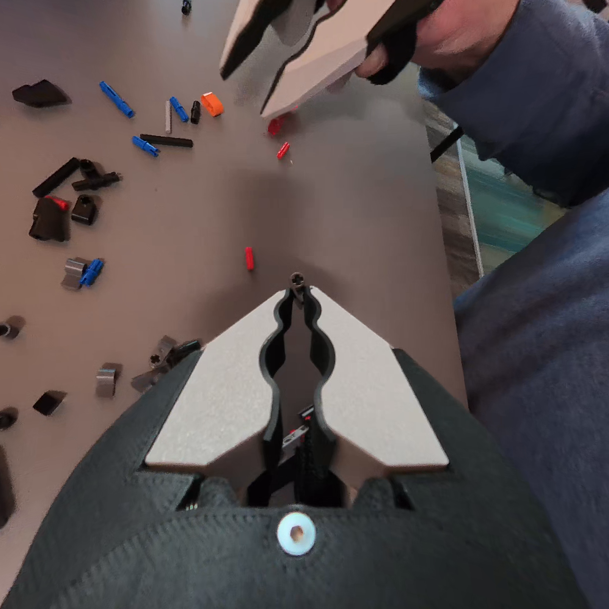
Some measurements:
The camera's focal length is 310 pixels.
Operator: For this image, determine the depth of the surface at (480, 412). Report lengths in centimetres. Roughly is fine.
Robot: Depth: 23cm.
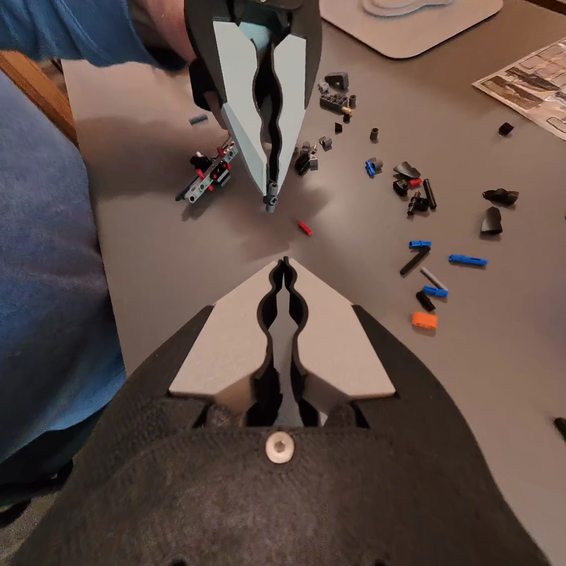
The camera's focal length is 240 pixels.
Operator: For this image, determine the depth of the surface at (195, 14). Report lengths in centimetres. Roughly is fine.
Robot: Depth: 14cm.
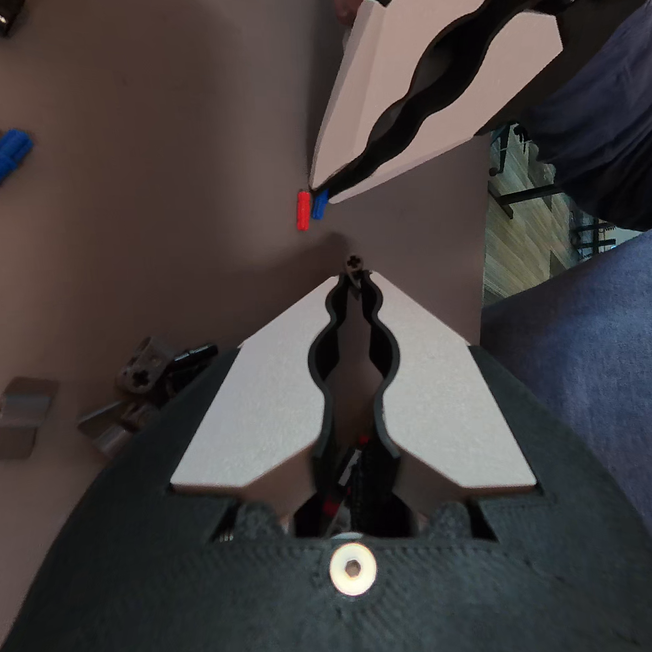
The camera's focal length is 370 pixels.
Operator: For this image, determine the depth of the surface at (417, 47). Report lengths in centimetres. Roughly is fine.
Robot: Depth: 11cm.
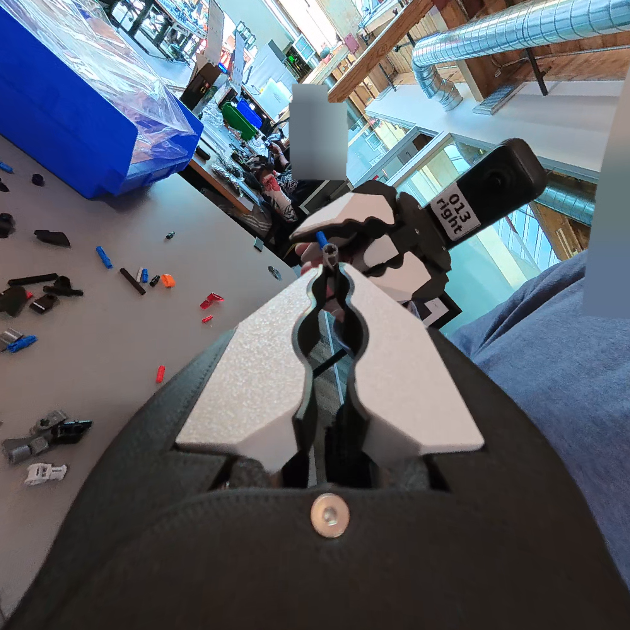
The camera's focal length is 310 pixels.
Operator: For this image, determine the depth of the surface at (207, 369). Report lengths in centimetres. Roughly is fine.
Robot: Depth: 8cm.
